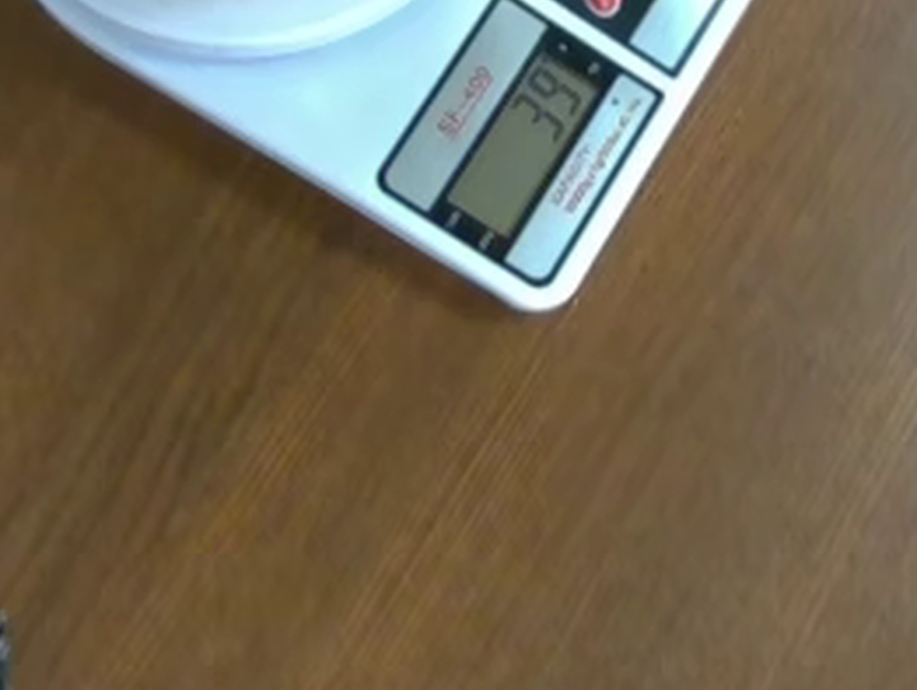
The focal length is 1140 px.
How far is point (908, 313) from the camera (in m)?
0.336
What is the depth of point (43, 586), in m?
0.304
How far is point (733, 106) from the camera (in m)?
0.345
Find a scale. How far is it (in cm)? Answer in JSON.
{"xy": [460, 75], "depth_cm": 31.8}
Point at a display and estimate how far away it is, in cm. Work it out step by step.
Position in the image: (544, 113)
Edge pixels: (477, 215), (571, 72)
Size in the image = √((571 - 477)² + (215 - 72)²) = 171 px
True size ≈ 5.0 cm
Distance = focal length × true size / size in the image = 1140 × 5.0 / 171 = 33.3 cm
